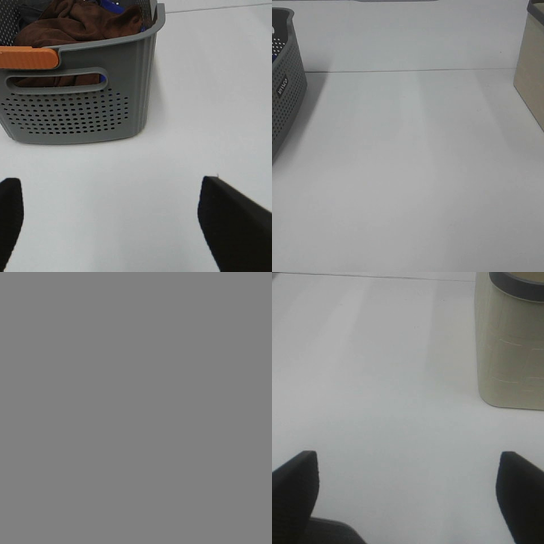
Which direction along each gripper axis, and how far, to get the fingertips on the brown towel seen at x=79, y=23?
Left 4.8 cm, up 6.2 cm, forward 41.8 cm.
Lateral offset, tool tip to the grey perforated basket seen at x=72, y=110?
Left 4.8 cm.
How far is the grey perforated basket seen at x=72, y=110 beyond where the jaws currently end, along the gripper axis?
25.8 cm.
